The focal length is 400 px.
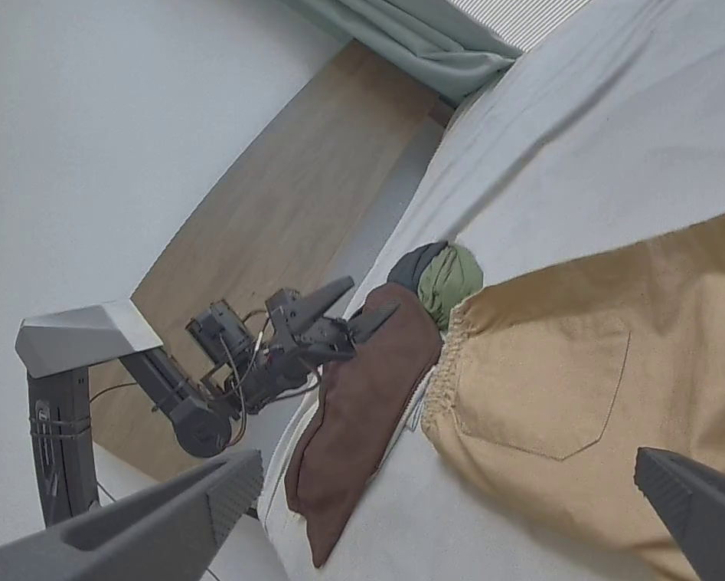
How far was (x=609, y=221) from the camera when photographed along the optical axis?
0.348 meters

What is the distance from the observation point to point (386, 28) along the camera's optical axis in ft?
3.806

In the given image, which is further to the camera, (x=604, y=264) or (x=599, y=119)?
(x=599, y=119)

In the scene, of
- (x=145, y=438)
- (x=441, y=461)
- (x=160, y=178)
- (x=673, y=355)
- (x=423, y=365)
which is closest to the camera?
(x=673, y=355)

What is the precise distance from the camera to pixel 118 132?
102.4cm

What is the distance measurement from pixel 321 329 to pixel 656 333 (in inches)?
12.58

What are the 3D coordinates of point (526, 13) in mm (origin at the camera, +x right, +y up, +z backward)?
(483, 871, -997)

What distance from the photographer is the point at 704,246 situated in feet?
0.652

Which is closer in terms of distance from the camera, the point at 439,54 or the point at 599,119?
the point at 599,119

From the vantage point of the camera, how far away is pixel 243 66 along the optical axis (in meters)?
1.176

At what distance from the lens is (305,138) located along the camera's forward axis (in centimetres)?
117.7

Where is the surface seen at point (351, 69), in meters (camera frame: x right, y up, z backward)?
(-0.063, 0.763, -1.276)

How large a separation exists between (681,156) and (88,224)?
1.240 metres

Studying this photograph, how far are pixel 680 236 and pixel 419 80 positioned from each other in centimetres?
136.2

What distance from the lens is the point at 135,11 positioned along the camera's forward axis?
1.075 metres

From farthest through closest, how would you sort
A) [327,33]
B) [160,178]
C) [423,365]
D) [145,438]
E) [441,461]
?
[327,33] → [160,178] → [145,438] → [423,365] → [441,461]

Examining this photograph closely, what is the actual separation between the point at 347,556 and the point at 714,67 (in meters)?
0.722

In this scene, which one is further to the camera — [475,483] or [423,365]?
[423,365]

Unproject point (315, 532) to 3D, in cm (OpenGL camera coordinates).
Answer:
(-7.9, -35.0, -54.2)

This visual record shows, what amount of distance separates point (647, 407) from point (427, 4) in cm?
130.8

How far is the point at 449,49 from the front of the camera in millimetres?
1146

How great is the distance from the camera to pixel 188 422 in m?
0.410

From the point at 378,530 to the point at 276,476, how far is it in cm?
47.3
